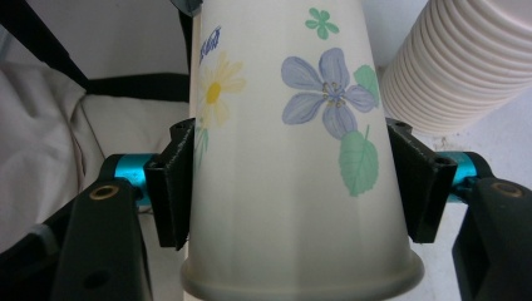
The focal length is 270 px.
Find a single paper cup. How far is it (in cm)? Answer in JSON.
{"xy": [295, 156], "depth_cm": 5.5}
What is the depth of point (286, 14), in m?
0.062
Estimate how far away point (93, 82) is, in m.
0.473
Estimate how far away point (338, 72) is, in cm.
6.1
